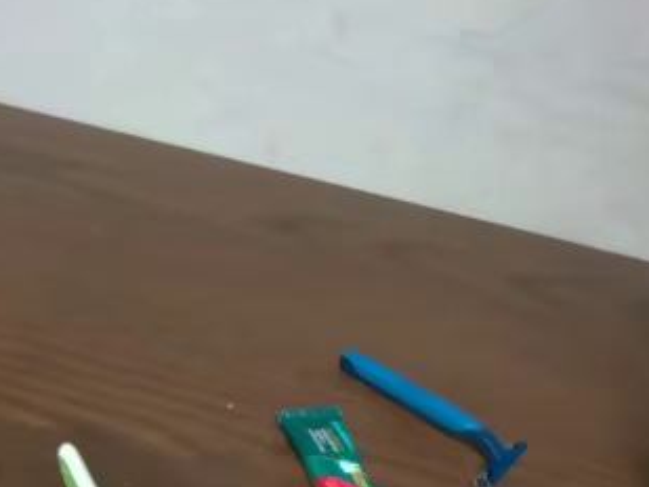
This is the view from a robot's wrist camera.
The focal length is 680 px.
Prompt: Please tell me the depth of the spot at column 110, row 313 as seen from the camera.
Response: 39.3 centimeters

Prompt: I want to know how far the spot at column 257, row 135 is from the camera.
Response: 60.8 centimeters

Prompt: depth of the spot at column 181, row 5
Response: 56.4 centimeters

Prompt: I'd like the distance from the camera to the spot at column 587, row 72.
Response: 55.3 centimeters

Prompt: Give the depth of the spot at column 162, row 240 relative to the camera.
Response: 47.5 centimeters

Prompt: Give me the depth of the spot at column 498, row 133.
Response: 58.5 centimeters

